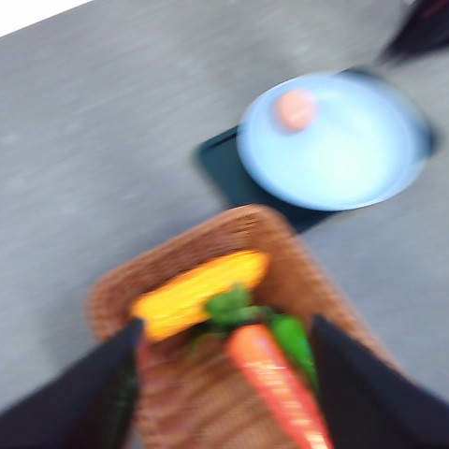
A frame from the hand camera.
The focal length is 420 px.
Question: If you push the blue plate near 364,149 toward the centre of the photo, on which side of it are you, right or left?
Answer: right

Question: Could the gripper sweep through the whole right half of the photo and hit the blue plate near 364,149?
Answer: yes

